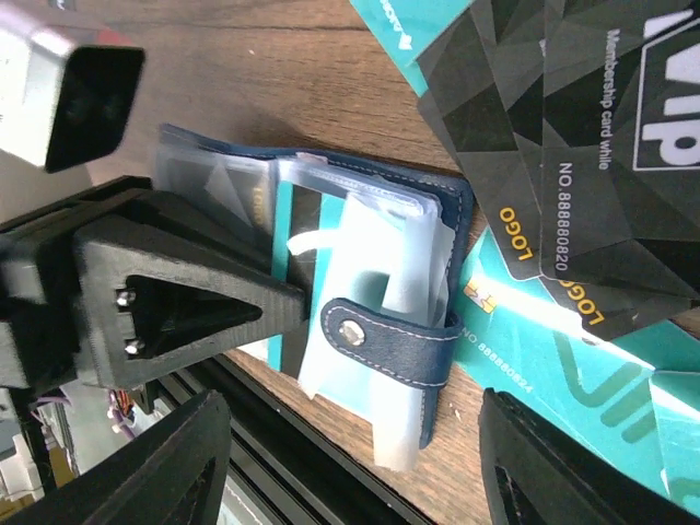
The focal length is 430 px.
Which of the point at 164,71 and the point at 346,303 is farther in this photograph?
the point at 164,71

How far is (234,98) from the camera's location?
0.194m

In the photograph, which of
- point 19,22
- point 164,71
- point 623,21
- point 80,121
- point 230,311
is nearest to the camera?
point 623,21

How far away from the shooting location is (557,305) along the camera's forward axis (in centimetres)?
11.6

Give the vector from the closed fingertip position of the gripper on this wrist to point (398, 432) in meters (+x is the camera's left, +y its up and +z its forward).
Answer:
(-0.016, -0.024, 0.051)

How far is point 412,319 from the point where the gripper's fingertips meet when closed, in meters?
0.042

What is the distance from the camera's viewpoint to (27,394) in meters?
0.143

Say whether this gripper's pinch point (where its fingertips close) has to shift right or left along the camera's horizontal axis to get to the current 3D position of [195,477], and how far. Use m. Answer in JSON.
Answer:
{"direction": "left", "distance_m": 0.031}

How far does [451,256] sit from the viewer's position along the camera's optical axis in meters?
0.130

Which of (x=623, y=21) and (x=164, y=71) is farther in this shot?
(x=164, y=71)

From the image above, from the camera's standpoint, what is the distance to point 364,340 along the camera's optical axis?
137mm

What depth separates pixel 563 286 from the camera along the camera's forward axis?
0.113 metres

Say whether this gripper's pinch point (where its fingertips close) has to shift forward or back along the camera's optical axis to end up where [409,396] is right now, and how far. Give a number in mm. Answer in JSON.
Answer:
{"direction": "forward", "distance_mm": 44}

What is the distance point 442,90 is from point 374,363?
0.282 feet

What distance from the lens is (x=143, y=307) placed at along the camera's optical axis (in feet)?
0.530

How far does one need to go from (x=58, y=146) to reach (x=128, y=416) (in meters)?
0.379

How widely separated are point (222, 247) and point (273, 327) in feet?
0.122

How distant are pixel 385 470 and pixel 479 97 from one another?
154 mm

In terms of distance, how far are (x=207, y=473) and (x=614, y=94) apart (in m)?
0.120

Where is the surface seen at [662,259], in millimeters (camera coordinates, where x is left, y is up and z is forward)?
(-71, 1, 95)

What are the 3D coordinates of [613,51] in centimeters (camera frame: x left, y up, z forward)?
(-5.8, 4.6, 9.2)

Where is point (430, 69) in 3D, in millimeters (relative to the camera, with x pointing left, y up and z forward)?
(-24, 56, 124)

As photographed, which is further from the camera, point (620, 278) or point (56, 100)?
point (56, 100)

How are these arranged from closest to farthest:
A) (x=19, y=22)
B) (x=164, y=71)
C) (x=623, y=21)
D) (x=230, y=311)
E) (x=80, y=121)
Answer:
(x=623, y=21) → (x=19, y=22) → (x=80, y=121) → (x=230, y=311) → (x=164, y=71)

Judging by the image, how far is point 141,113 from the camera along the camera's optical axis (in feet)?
0.856

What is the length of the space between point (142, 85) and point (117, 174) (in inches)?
3.42

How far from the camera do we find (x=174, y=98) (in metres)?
0.230
